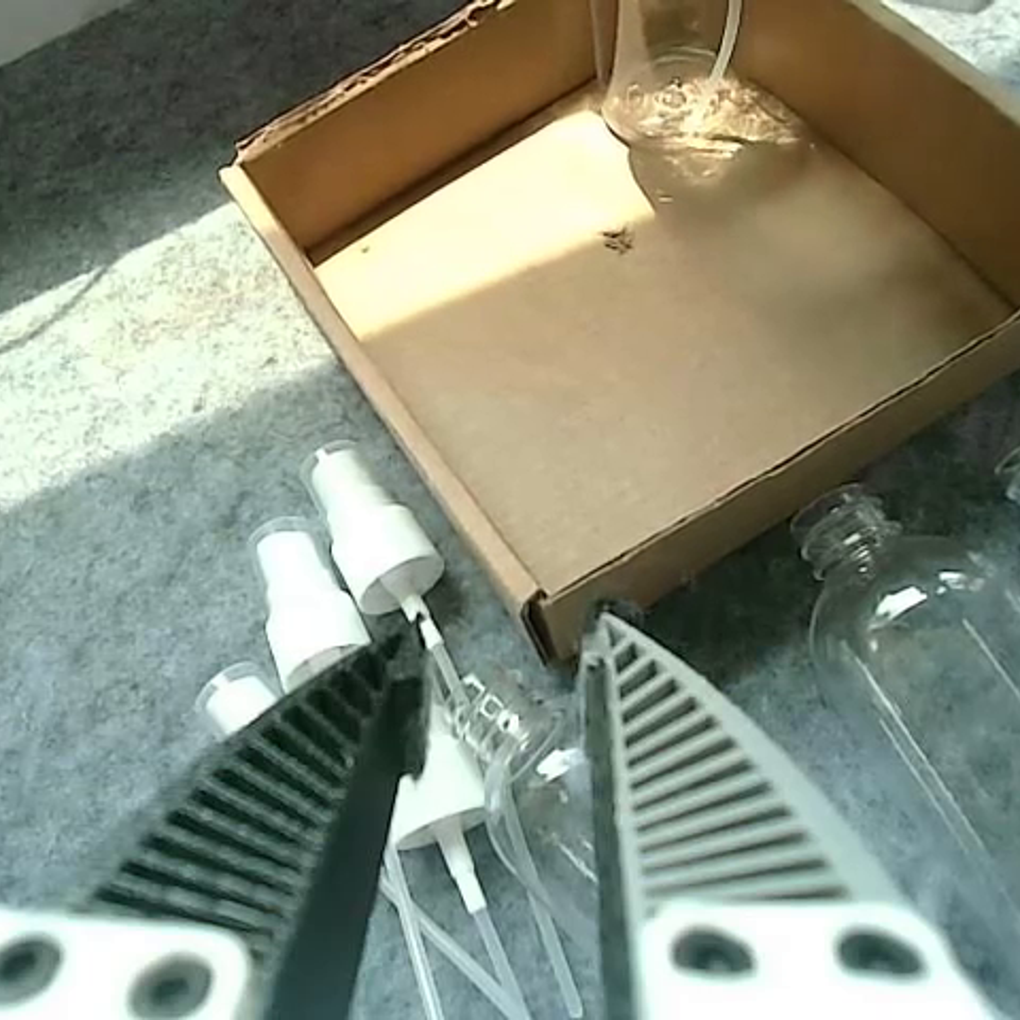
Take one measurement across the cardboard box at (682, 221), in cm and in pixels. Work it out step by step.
Real span ≈ 15.5 cm
Edges: (381, 416), (948, 49)
Span in pixels = √((948 - 381)² + (416 - 49)²) = 675 px
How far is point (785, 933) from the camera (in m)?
0.08
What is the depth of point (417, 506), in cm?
24.7
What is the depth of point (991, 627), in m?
0.20
